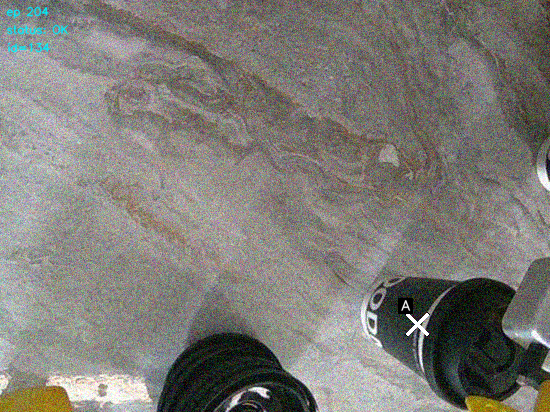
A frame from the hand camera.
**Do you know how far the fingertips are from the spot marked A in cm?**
Around 23.3 cm.

